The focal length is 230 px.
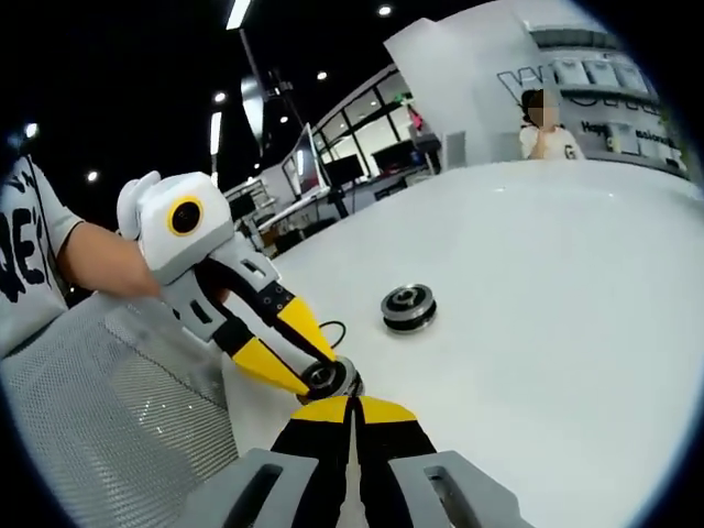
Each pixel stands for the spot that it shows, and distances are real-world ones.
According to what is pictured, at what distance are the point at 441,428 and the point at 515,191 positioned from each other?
1.392 feet

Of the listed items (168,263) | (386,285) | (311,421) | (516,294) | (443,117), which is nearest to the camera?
(311,421)

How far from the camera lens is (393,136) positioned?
9.811ft

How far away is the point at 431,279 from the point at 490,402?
0.14 m

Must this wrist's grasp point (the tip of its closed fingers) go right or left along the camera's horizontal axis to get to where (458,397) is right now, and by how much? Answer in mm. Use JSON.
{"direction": "right", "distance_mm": 52}

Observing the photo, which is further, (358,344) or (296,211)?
(296,211)

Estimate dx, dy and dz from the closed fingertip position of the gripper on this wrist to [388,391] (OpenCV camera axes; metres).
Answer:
(0.017, 0.007, 0.005)

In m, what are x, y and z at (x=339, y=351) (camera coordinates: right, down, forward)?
(-0.012, 0.058, 0.182)

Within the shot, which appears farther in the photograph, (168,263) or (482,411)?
(168,263)

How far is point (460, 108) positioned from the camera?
1.55m

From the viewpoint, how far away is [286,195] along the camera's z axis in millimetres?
4167

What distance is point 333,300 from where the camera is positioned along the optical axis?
0.26 meters

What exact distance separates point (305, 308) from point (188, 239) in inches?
3.70

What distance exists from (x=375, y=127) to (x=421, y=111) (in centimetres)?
138.6

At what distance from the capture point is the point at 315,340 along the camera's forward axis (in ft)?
0.48

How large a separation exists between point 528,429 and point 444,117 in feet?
8.09

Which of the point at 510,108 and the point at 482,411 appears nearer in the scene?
the point at 482,411

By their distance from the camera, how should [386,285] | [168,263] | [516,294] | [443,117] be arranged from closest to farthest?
[168,263], [516,294], [386,285], [443,117]

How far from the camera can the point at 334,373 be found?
5.30 inches

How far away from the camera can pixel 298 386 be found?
0.13 m

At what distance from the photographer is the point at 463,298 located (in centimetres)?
17.2

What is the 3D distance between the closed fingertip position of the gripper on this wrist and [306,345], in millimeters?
45

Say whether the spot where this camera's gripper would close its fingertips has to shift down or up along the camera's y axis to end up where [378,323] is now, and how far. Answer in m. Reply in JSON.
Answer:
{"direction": "up", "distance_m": 0.024}

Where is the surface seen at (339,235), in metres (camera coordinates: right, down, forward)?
(-0.036, -0.102, 0.543)

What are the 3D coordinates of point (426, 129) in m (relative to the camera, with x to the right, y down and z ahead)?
(0.754, -1.578, 2.003)

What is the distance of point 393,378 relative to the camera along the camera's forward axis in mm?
137

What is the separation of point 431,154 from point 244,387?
2474mm
